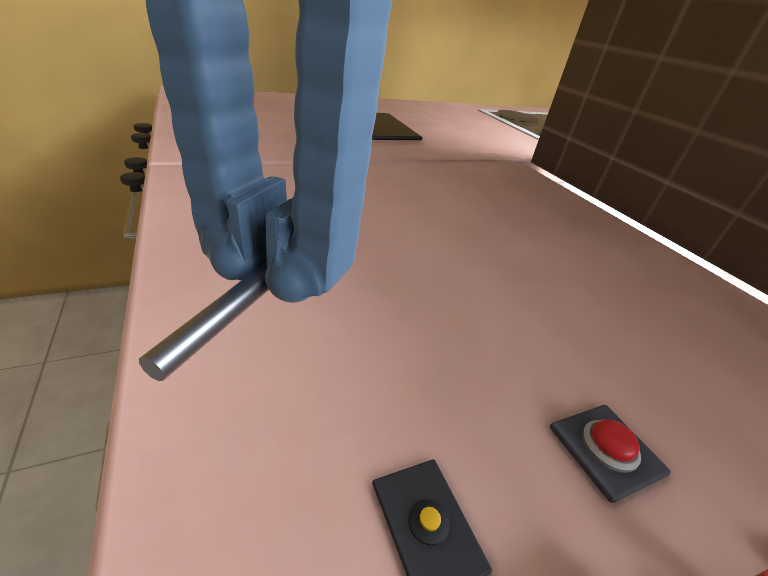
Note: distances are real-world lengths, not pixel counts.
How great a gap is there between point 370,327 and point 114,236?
1.750m

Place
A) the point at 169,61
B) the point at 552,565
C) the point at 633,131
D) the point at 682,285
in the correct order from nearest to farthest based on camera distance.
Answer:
the point at 169,61 → the point at 552,565 → the point at 682,285 → the point at 633,131

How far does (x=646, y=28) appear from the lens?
2.599 ft

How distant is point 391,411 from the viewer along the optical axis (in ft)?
1.255

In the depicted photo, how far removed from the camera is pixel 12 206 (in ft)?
4.991

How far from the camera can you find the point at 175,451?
0.323 meters

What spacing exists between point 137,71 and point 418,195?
1.292 m

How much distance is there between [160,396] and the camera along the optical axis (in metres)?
0.362

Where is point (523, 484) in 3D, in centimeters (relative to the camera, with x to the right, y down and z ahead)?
(12.2, 17.2, 34.0)

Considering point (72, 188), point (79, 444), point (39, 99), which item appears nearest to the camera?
point (79, 444)

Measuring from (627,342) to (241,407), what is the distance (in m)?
0.486

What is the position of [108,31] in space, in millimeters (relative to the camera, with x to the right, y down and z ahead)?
(-943, -878, 1329)

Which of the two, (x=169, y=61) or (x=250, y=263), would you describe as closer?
(x=169, y=61)

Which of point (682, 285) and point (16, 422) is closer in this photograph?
point (682, 285)

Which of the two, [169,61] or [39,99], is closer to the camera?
[169,61]

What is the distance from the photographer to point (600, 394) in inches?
17.22

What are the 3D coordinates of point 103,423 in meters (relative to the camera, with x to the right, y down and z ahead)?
(-0.952, 0.460, 1.318)

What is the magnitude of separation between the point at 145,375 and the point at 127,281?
1.811 m

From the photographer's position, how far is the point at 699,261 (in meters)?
2.024

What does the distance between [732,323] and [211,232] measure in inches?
28.99

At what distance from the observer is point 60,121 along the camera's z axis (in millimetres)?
1423

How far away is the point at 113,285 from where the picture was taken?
1863 millimetres

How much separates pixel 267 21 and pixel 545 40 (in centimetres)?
136.8
